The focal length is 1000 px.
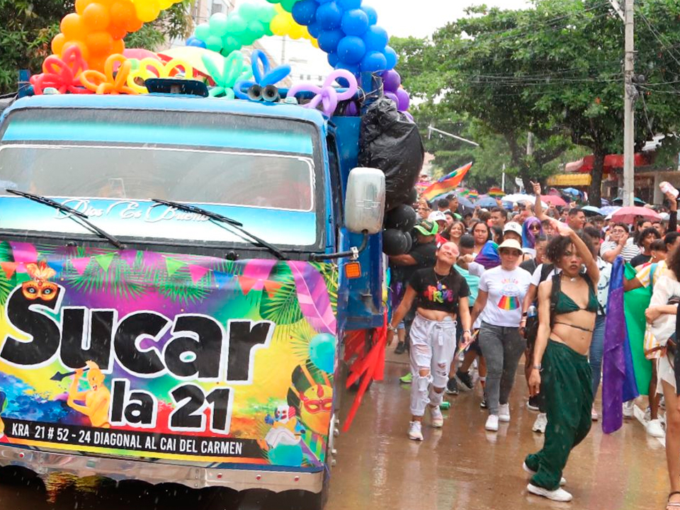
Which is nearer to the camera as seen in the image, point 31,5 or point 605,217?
point 31,5

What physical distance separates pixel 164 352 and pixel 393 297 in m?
6.94

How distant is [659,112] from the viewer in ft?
98.9

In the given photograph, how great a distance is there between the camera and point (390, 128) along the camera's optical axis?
699 cm

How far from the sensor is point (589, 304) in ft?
23.4

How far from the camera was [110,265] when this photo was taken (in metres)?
5.23

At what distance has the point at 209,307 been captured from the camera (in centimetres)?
517

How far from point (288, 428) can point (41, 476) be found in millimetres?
2376

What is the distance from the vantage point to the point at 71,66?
713 cm

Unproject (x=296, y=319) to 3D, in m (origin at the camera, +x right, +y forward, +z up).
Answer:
(-0.23, 5.21, -0.33)

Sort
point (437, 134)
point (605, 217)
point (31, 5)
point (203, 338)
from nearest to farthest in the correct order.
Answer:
point (203, 338) → point (31, 5) → point (605, 217) → point (437, 134)

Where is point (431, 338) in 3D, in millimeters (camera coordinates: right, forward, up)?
(829, 9067, -752)

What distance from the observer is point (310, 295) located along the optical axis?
5270mm

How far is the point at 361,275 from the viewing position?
24.8ft

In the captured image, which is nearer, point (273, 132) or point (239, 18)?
point (273, 132)

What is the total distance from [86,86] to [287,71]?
1.36 m

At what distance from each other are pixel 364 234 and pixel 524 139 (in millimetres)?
48766

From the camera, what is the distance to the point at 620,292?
7.98m

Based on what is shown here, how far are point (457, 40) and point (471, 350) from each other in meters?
25.5

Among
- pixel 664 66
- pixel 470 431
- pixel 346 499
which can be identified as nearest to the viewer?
pixel 346 499

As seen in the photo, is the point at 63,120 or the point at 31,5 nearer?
the point at 63,120

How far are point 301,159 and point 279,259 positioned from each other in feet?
2.54

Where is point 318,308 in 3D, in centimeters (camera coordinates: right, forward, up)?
(-11, 528, -28)
